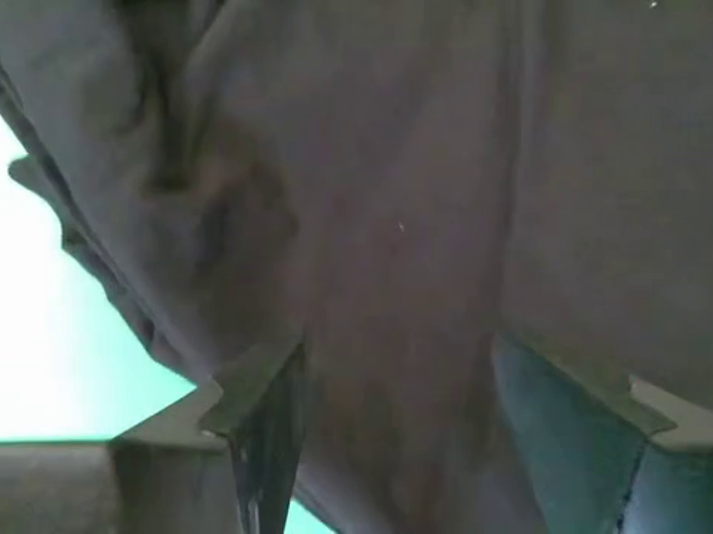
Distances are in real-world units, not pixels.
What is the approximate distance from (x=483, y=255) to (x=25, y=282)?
15.5 cm

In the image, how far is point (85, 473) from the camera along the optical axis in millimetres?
34

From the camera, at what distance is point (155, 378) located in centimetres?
16.4

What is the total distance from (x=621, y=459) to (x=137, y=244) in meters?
0.12

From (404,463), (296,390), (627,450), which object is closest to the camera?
(627,450)

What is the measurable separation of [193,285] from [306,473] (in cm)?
6.2

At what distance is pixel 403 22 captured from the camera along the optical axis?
0.14 meters

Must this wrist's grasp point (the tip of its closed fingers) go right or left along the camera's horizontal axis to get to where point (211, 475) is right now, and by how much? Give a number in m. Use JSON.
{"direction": "left", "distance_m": 0.026}

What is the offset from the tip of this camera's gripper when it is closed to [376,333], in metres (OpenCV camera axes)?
(-0.005, 0.000, 0.028)

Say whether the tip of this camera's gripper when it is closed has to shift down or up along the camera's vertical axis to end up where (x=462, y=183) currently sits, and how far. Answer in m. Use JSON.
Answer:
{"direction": "up", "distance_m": 0.043}

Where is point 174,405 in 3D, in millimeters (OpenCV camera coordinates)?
(-26, 20, 67)

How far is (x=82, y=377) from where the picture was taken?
0.17 meters

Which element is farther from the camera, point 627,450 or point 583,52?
point 583,52

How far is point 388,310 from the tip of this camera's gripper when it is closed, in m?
0.03

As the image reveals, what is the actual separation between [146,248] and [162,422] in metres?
0.08

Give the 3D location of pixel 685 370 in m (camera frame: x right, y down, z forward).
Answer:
(0.092, 0.029, 0.133)

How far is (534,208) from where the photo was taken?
0.14 meters

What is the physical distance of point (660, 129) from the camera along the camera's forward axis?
0.467 feet

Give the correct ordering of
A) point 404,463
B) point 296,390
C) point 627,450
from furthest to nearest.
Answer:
point 404,463, point 296,390, point 627,450

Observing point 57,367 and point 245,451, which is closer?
point 245,451

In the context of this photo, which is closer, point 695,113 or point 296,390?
point 296,390

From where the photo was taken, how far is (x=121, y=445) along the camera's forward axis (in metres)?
0.04

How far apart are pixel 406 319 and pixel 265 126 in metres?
0.07

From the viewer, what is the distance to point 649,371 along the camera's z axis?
5.24 inches

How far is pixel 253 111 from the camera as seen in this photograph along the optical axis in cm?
14.2

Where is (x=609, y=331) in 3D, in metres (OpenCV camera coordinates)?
(0.072, 0.018, 0.135)

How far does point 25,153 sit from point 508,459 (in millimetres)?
188
